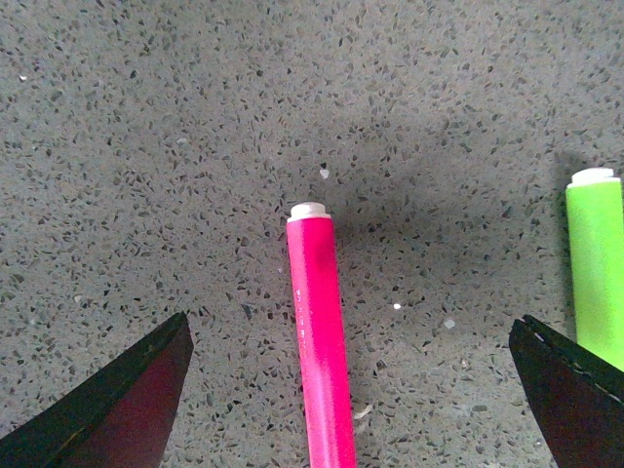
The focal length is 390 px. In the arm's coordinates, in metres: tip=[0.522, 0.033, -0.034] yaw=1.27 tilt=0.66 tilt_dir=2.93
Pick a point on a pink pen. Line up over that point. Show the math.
Pink pen: at (310, 226)
Going straight down, the gripper lands at: (341, 318)
Error right in the picture ~ -0.010 m
Error up in the picture ~ 0.029 m
Picture right, in the arm's axes = (cos(yaw), sin(yaw)) = (cos(1.27), sin(1.27)) = (0.296, 0.955)
Picture up, in the arm's axes = (-sin(yaw), cos(yaw)) = (-0.955, 0.296)
Move = error right * picture right + error up * picture up = -0.010 * (0.296, 0.955) + 0.029 * (-0.955, 0.296) = (-0.031, -0.001) m
Target = tip + move = (0.522, 0.033) + (-0.031, -0.001) = (0.491, 0.032) m
Length of the move = sqrt((-0.031)**2 + (-0.001)**2) = 0.031 m
Already lined up (within 0.02 m)? 0.031 >= 0.02, so no
